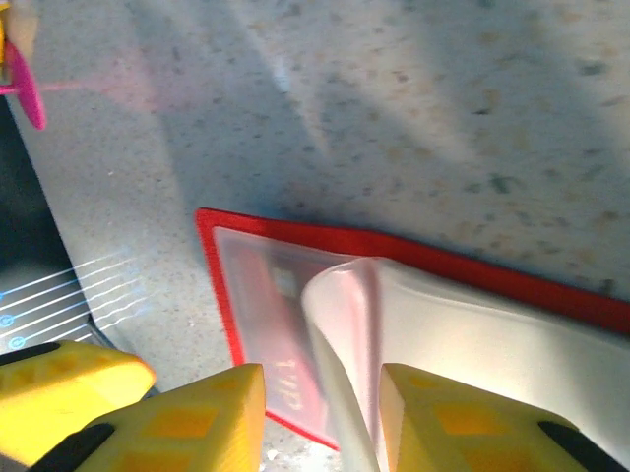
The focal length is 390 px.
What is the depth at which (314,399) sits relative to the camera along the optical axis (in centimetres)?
15.5

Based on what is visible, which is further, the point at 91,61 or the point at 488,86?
the point at 91,61

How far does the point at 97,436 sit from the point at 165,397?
0.014 m

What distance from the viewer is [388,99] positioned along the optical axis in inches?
3.80

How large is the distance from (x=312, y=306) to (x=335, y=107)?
2.32 inches

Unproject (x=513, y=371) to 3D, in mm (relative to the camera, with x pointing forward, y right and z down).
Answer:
(91, 47, 31)

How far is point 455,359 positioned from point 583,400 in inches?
1.10

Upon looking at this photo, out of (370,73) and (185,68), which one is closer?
(370,73)

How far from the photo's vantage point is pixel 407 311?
0.105 meters

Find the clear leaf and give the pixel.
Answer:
(345, 324)

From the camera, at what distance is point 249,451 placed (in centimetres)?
7.7

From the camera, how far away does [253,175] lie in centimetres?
14.8

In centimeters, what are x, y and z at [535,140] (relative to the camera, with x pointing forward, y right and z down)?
(7.7, 4.4, -2.0)

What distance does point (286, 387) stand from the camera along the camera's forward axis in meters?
0.164

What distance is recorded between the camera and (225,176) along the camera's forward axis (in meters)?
0.162

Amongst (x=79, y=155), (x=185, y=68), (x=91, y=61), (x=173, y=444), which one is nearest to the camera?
(x=173, y=444)

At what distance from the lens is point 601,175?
71mm
